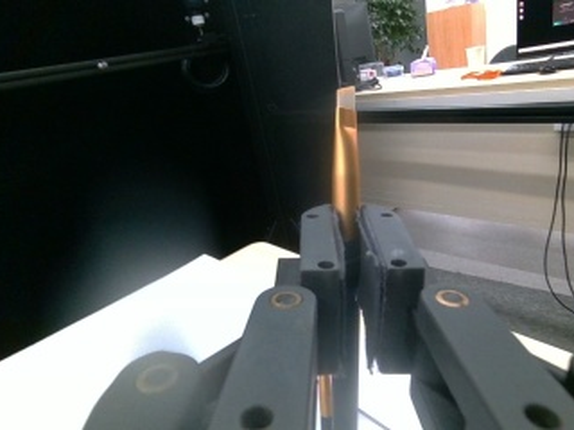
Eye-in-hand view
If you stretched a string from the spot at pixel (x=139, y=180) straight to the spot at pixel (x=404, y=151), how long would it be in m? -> 0.98 meters
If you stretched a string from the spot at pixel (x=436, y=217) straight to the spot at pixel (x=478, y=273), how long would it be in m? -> 0.53 meters
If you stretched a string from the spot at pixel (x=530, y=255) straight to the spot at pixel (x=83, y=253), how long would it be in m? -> 1.62 meters
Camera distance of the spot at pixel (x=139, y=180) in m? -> 1.32 meters
